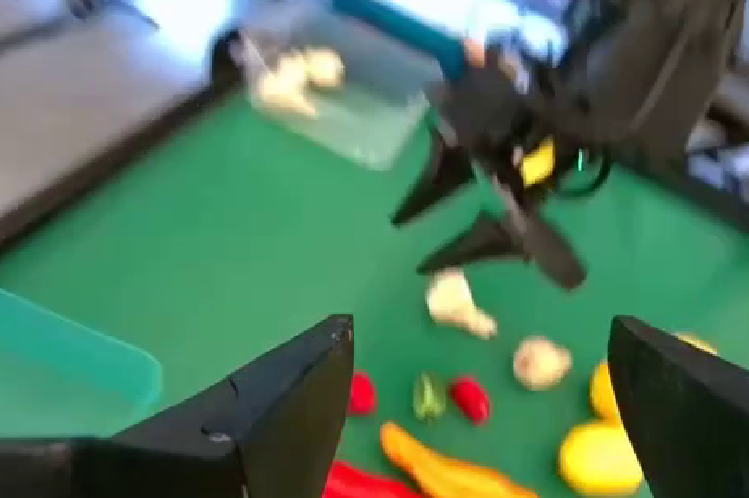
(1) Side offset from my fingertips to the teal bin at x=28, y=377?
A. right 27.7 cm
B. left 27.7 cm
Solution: B. left 27.7 cm
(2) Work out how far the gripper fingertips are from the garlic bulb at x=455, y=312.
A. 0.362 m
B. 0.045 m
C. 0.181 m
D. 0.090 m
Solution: A. 0.362 m
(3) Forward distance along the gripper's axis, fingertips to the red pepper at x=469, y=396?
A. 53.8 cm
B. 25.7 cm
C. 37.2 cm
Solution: B. 25.7 cm
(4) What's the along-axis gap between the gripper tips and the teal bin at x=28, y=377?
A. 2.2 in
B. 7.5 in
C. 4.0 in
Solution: B. 7.5 in
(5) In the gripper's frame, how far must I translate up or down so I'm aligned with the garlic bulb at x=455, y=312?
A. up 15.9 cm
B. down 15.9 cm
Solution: B. down 15.9 cm
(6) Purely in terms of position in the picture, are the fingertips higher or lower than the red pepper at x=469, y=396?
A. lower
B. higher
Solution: B. higher
